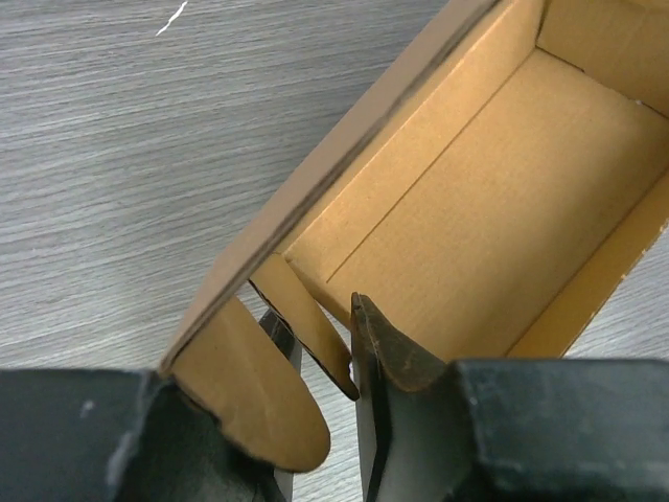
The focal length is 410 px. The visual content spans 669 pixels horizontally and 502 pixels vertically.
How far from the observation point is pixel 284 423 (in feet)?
0.245

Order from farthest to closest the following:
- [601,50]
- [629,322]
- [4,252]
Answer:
[629,322] > [601,50] > [4,252]

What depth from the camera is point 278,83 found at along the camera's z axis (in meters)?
0.217

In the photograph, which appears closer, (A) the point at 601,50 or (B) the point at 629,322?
(A) the point at 601,50

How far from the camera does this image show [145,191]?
0.656ft

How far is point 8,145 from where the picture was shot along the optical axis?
0.188 metres

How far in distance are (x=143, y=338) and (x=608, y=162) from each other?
0.255 metres

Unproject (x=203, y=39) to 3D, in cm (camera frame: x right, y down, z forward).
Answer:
(-6.8, -11.0, 21.0)

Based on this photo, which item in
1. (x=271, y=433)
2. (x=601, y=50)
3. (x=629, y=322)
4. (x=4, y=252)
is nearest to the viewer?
(x=271, y=433)

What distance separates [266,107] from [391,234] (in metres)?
0.094

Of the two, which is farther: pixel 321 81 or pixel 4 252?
pixel 321 81

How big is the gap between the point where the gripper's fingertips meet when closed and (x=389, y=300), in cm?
7.3

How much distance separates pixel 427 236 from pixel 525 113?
0.088 meters

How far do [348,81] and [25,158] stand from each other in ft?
0.539

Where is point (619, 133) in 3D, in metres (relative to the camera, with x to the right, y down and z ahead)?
(0.152, -0.064, 0.217)

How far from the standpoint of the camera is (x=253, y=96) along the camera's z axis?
21.4cm

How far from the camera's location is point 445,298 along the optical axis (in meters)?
0.217

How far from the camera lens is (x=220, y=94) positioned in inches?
8.29

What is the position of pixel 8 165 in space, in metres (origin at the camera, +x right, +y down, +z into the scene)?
(-0.151, -0.040, 0.187)

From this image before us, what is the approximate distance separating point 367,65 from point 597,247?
0.158m

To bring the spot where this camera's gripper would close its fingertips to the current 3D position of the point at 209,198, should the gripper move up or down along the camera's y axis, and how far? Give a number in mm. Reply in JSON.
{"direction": "up", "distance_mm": 46}

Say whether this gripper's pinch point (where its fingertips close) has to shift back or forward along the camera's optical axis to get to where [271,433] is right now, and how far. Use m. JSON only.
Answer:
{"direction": "back", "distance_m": 0.078}

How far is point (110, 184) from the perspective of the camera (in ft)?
0.645

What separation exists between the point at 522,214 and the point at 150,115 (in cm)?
19.9

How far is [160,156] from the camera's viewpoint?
202 millimetres

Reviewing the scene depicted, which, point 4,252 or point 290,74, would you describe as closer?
point 4,252

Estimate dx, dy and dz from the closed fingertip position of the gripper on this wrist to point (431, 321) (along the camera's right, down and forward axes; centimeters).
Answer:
(5.4, 1.8, 6.7)
